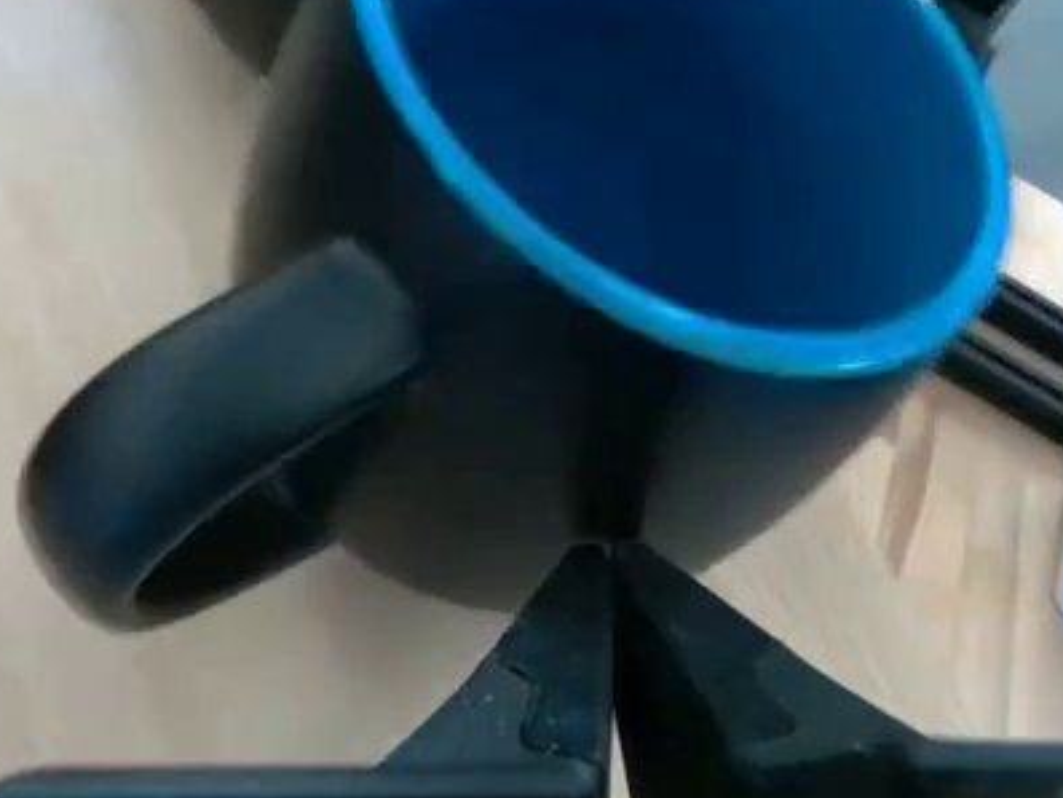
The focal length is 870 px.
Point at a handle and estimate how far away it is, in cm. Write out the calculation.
Pixel: (199, 451)
Opposite edges: (37, 555), (419, 337)
Apparent span = √((419 − 37)² + (555 − 337)²) = 440 px
Physical span ≈ 4.3 cm
Distance from the camera = focal length × physical span ÷ apparent span = 870 × 4.3 ÷ 440 = 8.5 cm
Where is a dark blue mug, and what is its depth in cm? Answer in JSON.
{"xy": [627, 207], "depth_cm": 14.8}
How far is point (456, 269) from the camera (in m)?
0.08
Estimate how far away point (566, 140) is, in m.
0.14
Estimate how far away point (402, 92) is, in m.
0.08
